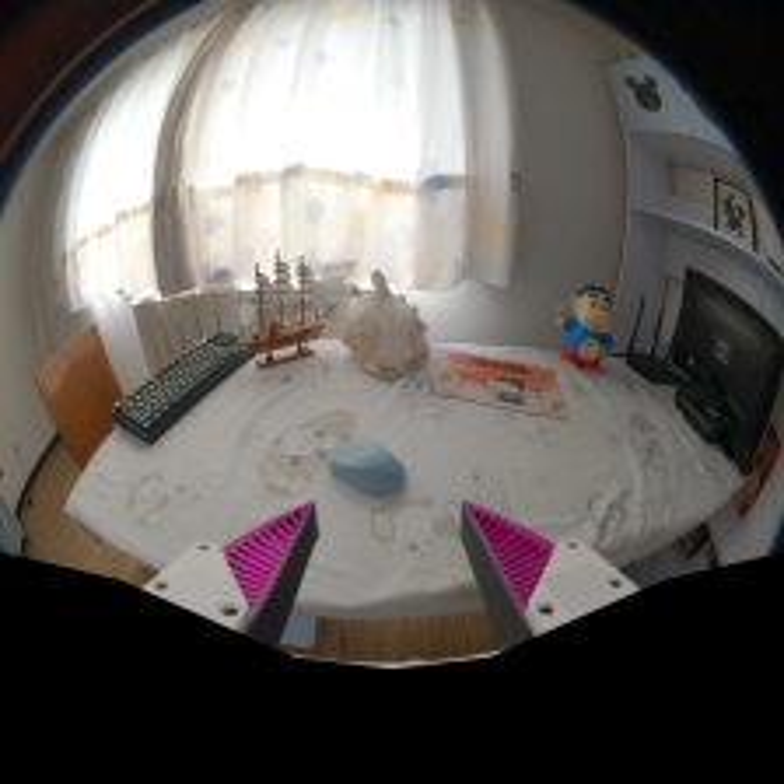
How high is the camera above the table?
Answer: 29.9 cm
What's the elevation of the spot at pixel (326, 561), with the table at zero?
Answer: 0.0 cm
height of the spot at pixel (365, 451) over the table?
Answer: 3.3 cm
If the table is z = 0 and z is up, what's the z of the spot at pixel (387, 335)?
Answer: 7.6 cm
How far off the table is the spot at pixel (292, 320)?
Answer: 8.6 cm
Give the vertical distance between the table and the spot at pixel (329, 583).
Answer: 0.0 cm
